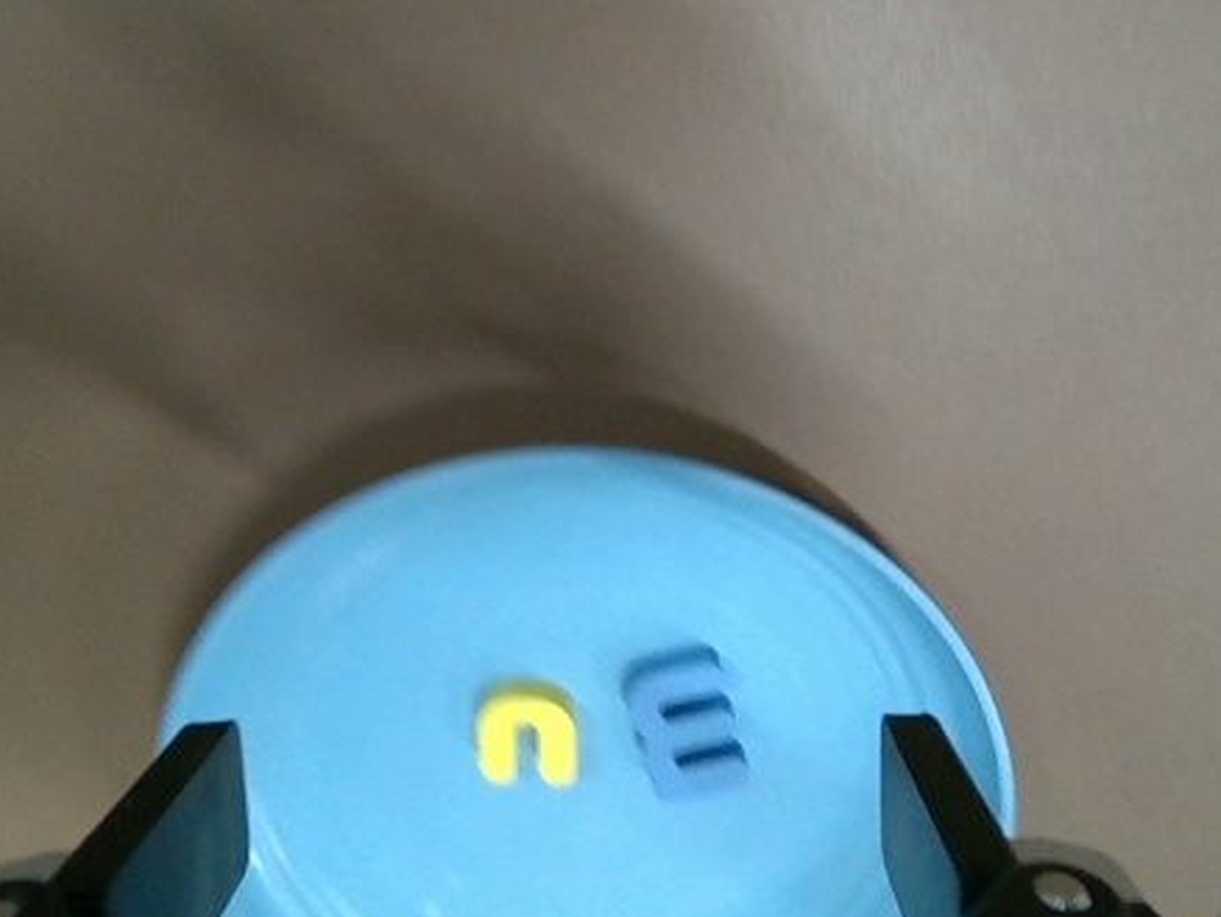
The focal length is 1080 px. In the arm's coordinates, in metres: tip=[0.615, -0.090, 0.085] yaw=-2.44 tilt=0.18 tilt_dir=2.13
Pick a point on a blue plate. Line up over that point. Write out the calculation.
Blue plate: at (558, 695)
Spot straight below the gripper: (591, 513)
Gap right in the image ≈ -0.010 m
Gap up in the image ≈ -0.049 m
Image right, in the arm's axes = (cos(yaw), sin(yaw)) = (cos(-2.44), sin(-2.44)) = (-0.764, -0.645)
Image up, in the arm's axes = (-sin(yaw), cos(yaw)) = (0.645, -0.764)
Move = gap right · image right + gap up · image up = -0.010 · (-0.764, -0.645) + (-0.049) · (0.645, -0.764) = (-0.024, 0.044) m
Goal = tip + move = (0.615, -0.090) + (-0.024, 0.044) = (0.591, -0.046) m
Distance to move = √((-0.024)² + 0.044²) = 0.050 m
Lined up before moving (within 0.02 m)? 0.050 ≥ 0.02, so no
